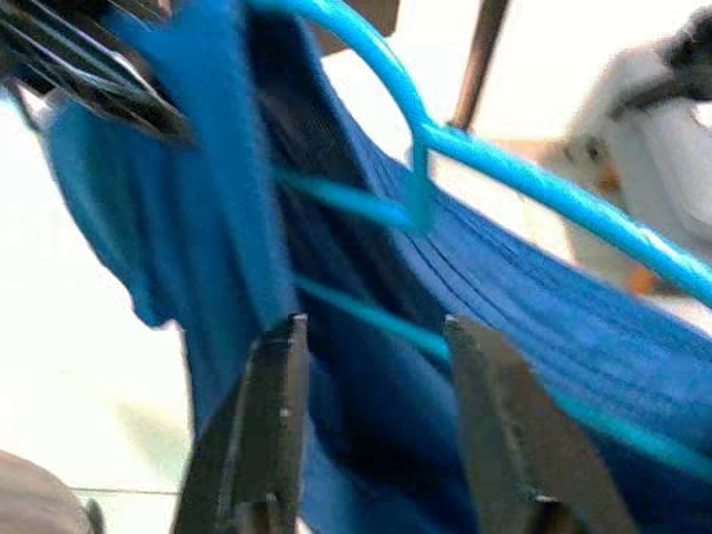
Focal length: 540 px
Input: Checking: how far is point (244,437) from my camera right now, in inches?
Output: Close to 3.0 inches.
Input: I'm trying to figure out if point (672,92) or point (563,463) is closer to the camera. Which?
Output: Point (563,463) is closest.
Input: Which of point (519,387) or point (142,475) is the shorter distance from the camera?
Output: Point (519,387), I think.
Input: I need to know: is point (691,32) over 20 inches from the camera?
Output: Yep
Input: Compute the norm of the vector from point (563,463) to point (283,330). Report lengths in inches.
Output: Close to 2.0 inches.
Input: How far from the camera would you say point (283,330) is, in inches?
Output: 4.0 inches.
